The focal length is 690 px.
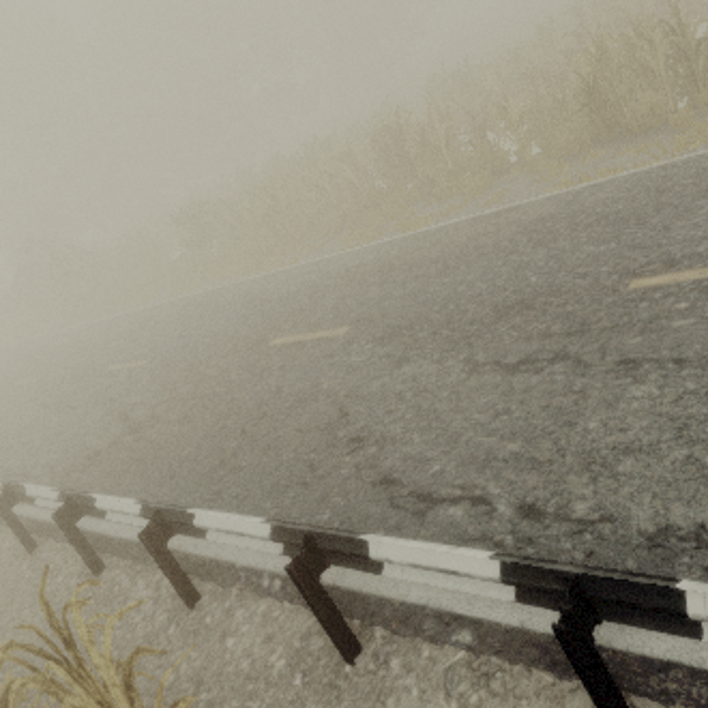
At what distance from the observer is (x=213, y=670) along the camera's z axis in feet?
19.4

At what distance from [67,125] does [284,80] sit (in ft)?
44.7

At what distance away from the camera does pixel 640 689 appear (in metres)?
3.98

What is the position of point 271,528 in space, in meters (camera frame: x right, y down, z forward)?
(-0.62, 1.23, 5.41)

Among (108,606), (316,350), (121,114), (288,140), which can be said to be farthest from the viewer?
(288,140)

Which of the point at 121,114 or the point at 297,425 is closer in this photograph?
the point at 297,425

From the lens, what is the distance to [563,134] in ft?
40.1

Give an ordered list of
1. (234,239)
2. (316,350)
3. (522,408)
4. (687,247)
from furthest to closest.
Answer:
(234,239), (316,350), (687,247), (522,408)

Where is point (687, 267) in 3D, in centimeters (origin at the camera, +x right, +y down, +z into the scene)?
(319, -88, 664)

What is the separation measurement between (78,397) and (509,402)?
10.7 metres

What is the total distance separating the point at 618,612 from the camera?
3.63 m

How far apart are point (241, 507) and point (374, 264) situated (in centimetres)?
579

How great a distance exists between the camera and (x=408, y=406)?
23.7 feet

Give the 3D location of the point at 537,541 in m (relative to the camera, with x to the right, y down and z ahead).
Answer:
(1.22, 1.20, 4.97)

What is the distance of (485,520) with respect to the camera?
5.38 meters

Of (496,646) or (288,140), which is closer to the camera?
(496,646)

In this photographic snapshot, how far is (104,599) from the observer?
25.1 ft

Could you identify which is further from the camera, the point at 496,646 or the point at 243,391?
the point at 243,391
